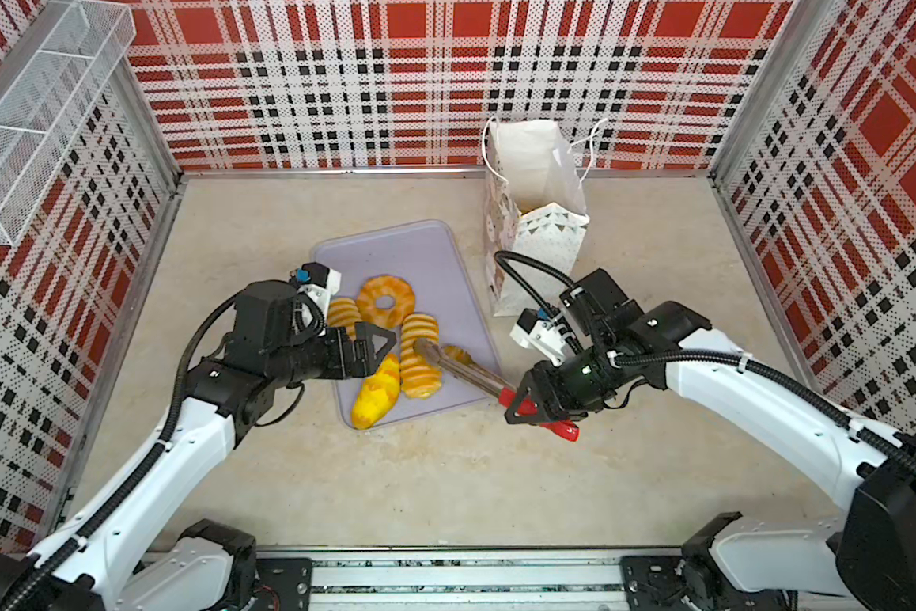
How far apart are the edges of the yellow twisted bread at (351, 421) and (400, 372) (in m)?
0.103
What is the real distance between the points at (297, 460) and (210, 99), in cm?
69.6
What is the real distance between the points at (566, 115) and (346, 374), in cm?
74.2
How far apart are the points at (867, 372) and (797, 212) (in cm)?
29.2
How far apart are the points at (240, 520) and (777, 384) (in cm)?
69.7
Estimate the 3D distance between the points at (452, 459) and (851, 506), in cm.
52.0
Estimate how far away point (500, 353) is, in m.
0.961
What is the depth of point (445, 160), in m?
1.282
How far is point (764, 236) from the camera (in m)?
1.129
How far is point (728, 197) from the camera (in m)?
1.254
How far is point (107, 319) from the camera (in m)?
1.040
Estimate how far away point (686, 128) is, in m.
1.202
